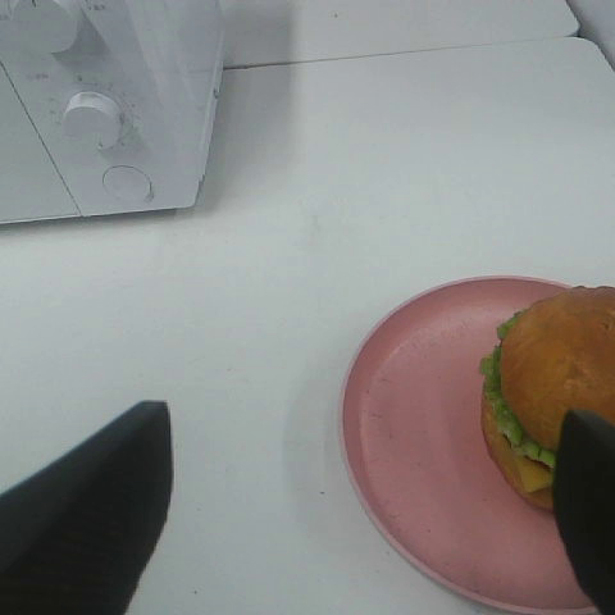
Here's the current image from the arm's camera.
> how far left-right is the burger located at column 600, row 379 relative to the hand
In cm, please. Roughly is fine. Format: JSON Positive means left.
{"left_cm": -10}
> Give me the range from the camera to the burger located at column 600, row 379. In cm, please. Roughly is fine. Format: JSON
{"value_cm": 28}
